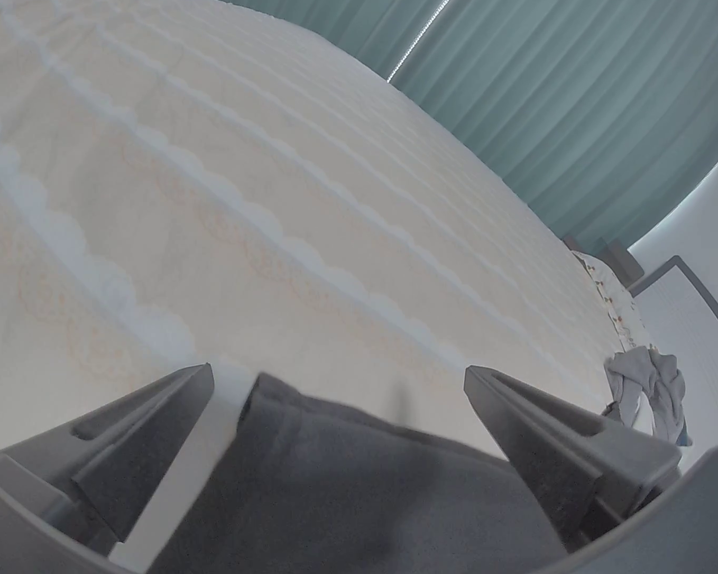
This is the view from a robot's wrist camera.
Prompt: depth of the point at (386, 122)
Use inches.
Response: 16.5

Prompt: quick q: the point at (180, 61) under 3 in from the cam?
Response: No

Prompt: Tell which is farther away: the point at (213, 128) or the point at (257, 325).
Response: point at (213, 128)

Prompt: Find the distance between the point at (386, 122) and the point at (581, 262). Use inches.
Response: 49.1

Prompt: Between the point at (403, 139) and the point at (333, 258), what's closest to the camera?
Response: point at (333, 258)

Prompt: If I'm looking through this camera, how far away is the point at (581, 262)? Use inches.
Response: 44.0

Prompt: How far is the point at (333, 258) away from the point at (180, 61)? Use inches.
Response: 9.8

